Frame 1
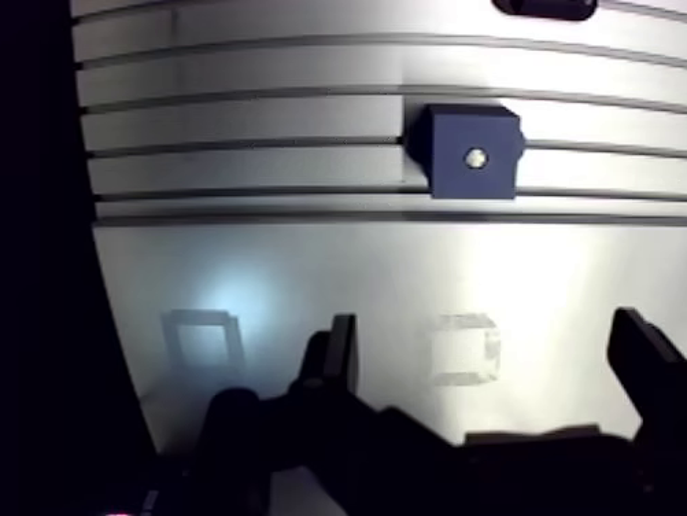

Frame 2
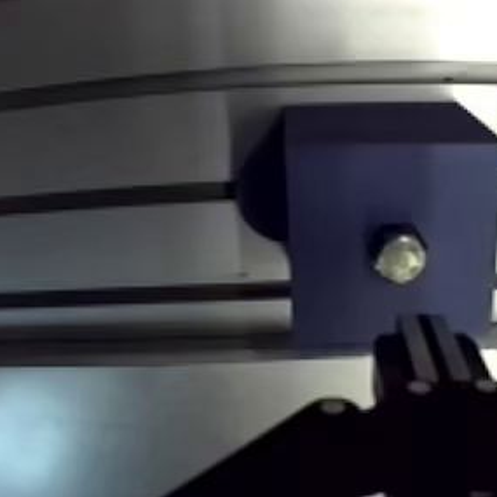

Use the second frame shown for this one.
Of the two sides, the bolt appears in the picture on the right.
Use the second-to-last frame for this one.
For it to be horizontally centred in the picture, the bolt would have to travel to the left.
